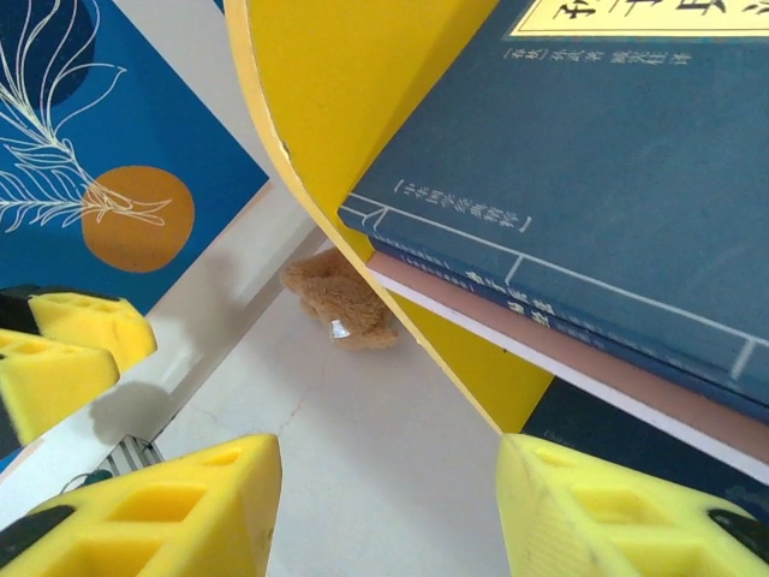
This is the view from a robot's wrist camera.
sideways + vertical offset from gripper axis to the top book
[a] 50 millimeters left, 45 millimeters down
[b] 50 millimeters right, 45 millimeters up
[c] 50 millimeters left, 45 millimeters up
[d] 50 millimeters right, 45 millimeters down
b
What's the remaining forward stroke to the top book?
[a] 55 millimeters
[b] 37 millimeters
[c] 24 millimeters
[d] 82 millimeters
a
